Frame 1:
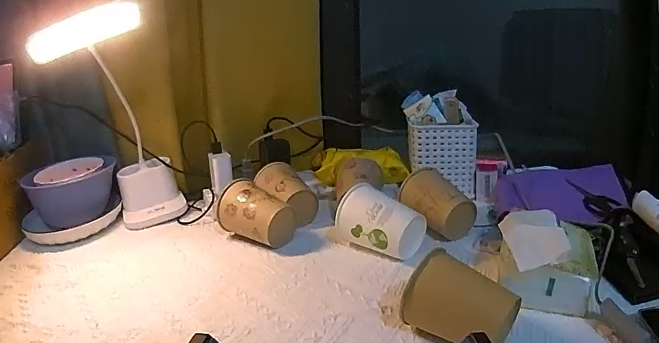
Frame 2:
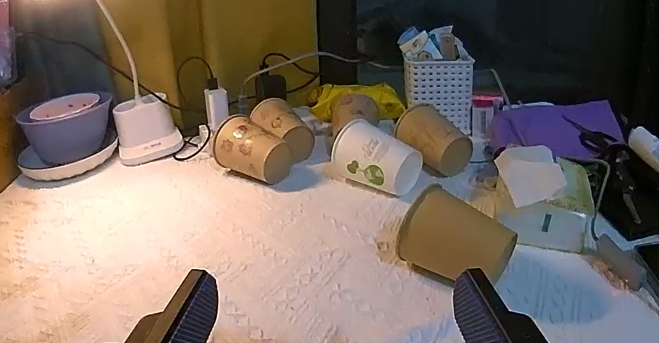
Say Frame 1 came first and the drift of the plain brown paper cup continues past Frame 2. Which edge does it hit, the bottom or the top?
the top

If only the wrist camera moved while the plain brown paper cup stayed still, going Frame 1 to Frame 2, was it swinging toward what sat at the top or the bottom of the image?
the bottom

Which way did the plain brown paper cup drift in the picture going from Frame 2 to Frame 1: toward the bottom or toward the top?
toward the bottom

